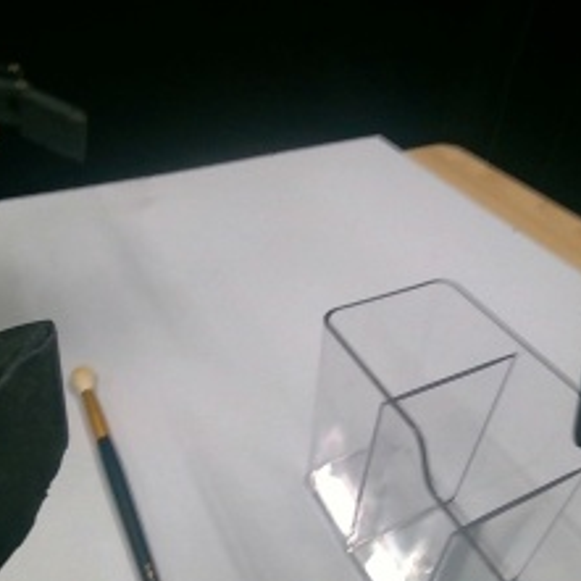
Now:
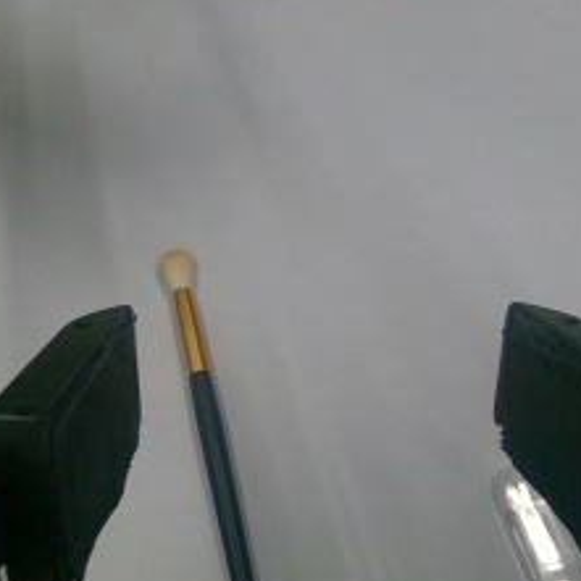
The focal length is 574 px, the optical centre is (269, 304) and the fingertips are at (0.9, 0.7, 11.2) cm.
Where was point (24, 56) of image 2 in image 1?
out of view
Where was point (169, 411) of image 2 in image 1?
[81, 464]
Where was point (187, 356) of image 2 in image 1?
[94, 429]
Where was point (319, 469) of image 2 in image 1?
[192, 488]
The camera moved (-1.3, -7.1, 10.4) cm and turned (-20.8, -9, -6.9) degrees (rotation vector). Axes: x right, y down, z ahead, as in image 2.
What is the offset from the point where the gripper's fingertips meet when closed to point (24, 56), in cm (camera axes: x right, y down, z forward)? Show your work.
Same point in image 1: out of view, so can't triangulate
Depth by eye ≈ 29.3 cm
Right of the camera ≈ -12.6 cm
Down from the camera ≈ -12.8 cm
Offset = (right, down, depth) − fingertips = (-12.6, -12.8, 29.3) − (0.9, 0.7, 11.2) = (-13.5, -13.5, 18.1) cm
Is that point where the fingertips would close? no
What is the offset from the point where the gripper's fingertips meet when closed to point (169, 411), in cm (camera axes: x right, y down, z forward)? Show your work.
Same point in image 1: (81, 464)
Lens distortion: small
Corrected for the turn = (81, 464) rotated by (20.8, 9, 6.9) degrees = (177, 233)
Shift in y = 233 − 411 = -178 px
Pixels from centre = 233 − 304 = -71 px
Depth = (focal length × move down − pixels from centre × move ahead) / shift = (574 × (-7.1) − (-71) × 10.4) / (-178) = (-4075.4 − (-738.4)) / (-178) = -3337 / (-178) = 18.7 cm
Right of the camera = (x − centre x) × depth / focal length = (169 − 269) × 18.7 / 574 = -3.3 cm
Down from the camera = (y − centre y) × depth / focal length = (411 − 304) × 18.7 / 574 = 3.5 cm
Offset = (right, down, depth) − fingertips = (-3.3, 3.5, 18.7) − (0.9, 0.7, 11.2) = (-4.2, 2.8, 7.5) cm
Is that point where the fingertips would close? no
